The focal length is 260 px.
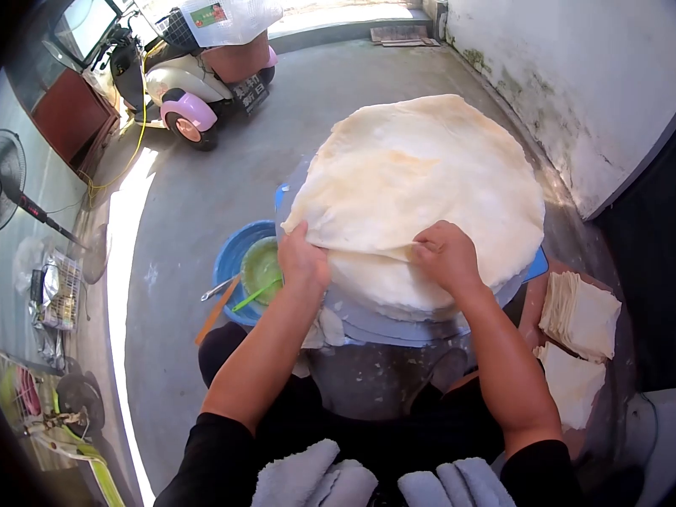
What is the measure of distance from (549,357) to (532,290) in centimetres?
20.9

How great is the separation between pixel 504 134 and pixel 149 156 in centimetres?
196.8

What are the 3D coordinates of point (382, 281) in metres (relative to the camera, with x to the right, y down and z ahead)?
(0.076, 0.049, 0.446)

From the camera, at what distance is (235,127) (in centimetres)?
124.2

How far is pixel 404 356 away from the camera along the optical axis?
739 mm

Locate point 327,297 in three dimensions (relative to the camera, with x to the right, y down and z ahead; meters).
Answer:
(-0.022, 0.088, 0.519)

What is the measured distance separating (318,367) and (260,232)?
1.620 feet

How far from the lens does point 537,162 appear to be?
3.096ft

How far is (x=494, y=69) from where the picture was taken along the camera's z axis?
1.093 metres

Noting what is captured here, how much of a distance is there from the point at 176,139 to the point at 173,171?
239 mm

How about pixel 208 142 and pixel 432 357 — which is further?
pixel 208 142

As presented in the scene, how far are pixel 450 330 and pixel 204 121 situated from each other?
1.294 m

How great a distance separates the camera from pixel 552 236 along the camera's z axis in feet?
2.772

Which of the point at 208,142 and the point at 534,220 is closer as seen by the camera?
the point at 534,220

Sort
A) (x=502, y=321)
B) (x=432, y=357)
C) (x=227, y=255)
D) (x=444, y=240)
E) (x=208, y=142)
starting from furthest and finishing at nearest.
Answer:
(x=208, y=142) → (x=227, y=255) → (x=432, y=357) → (x=444, y=240) → (x=502, y=321)

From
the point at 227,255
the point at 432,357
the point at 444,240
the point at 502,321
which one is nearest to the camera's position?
the point at 502,321

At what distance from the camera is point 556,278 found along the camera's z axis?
1.780ft

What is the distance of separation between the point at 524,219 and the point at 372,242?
0.992ft

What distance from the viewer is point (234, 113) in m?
1.188

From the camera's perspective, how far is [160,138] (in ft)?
4.294

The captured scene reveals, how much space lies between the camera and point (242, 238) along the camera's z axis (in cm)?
87.1

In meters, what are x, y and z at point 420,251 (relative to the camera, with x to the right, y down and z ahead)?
(0.131, -0.003, 0.401)
